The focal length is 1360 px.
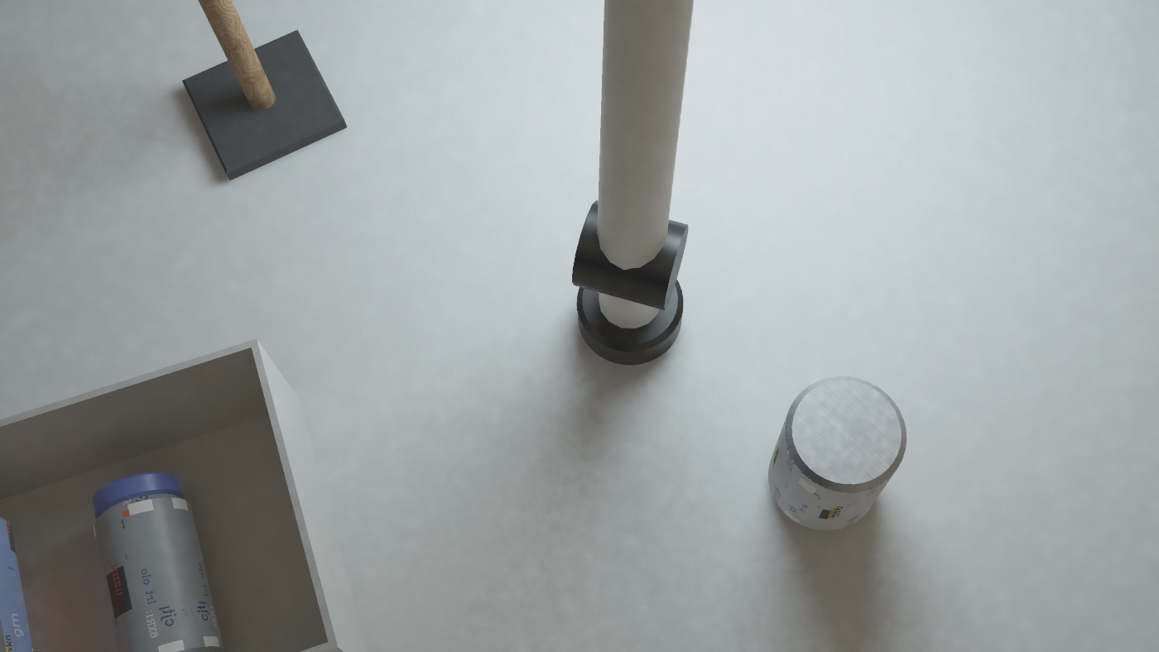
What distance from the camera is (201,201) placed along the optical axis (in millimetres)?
1022

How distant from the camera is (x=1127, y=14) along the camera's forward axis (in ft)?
3.47

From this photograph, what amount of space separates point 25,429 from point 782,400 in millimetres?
498

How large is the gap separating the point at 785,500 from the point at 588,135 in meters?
0.32

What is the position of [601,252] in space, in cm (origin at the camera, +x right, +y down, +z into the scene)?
(1.4, -4.6, 85.0)

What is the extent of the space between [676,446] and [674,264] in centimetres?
15.3

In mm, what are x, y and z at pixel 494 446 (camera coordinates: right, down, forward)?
(-59, 84, 945)

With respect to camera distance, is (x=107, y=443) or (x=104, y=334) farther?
(x=104, y=334)

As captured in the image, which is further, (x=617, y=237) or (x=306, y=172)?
(x=306, y=172)

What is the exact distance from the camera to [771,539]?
3.003 feet

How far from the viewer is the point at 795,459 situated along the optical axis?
2.705 ft

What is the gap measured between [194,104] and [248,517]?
325mm

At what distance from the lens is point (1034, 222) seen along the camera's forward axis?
0.99 meters

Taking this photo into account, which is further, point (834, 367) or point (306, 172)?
point (306, 172)

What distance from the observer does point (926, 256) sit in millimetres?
988

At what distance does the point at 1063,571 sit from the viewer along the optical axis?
2.957 feet

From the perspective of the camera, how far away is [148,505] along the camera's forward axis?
2.863 feet

